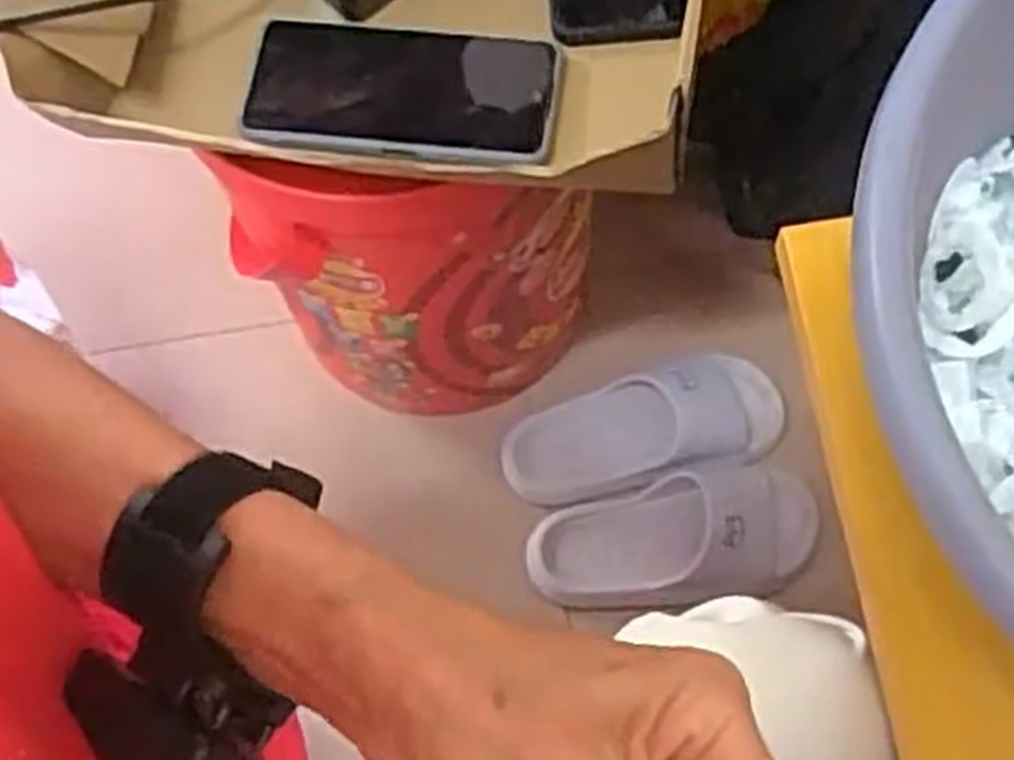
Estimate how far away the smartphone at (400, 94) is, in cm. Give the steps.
Opposite edges: (249, 82), (558, 107)
Actual span across the line of sight ~ 16.7 cm
Apparent span = sqrt((558 - 249)**2 + (107 - 82)**2) = 310 px
Focal length ~ 1120 px
Depth = focal length * actual span / apparent span = 1120 * 16.7 / 310 = 60.3 cm
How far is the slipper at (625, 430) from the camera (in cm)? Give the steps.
Opposite edges: (501, 464), (780, 392)
Actual span across the line of sight ~ 23.1 cm
Apparent span = sqrt((780 - 501)**2 + (464 - 392)**2) = 288 px
Depth = focal length * actual span / apparent span = 1120 * 23.1 / 288 = 89.8 cm
